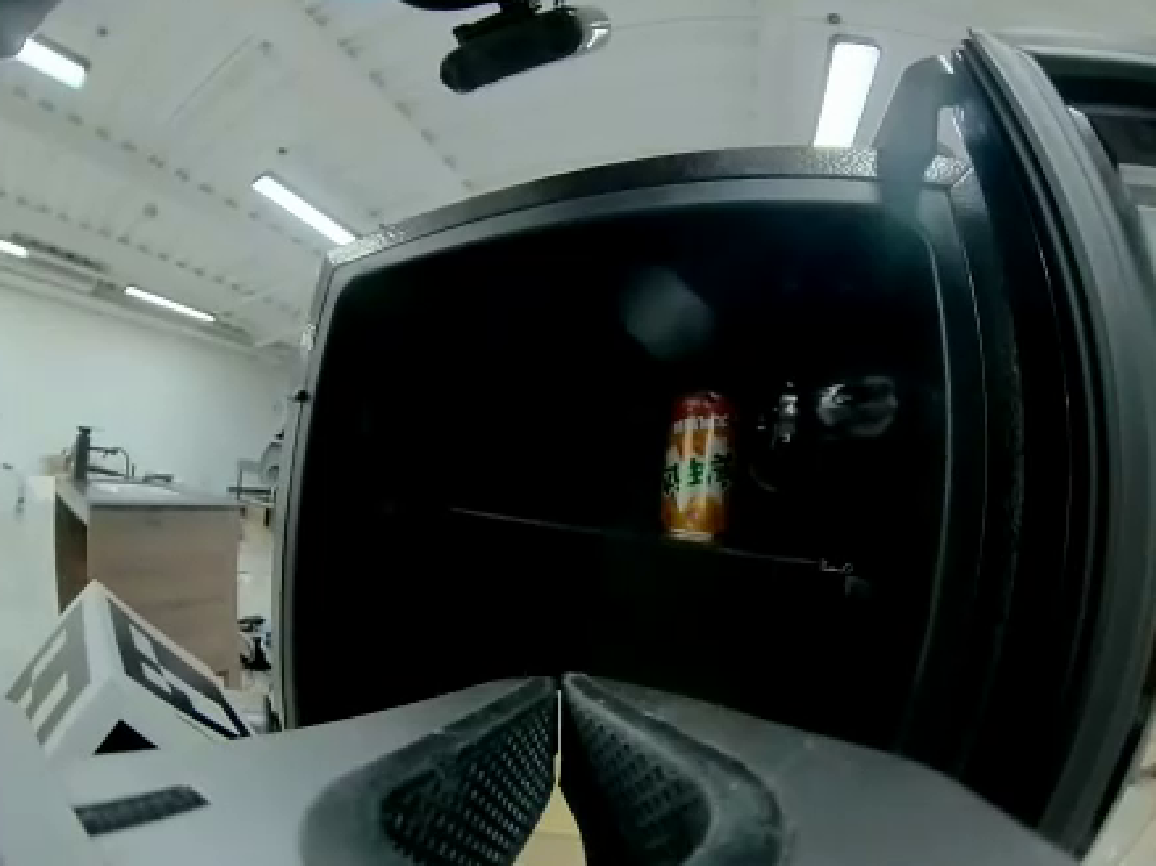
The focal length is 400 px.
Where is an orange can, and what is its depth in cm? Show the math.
Position in the image: (699, 440)
Edge pixels: (664, 460), (732, 470)
Size in the image = sqrt((732 - 664)^2 + (470 - 460)^2) = 69 px
Actual size ≈ 5.6 cm
Depth = focal length * actual size / size in the image = 400 * 5.6 / 69 = 32.5 cm
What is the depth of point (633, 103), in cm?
180.1
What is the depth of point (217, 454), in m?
4.378
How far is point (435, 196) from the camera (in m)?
2.668
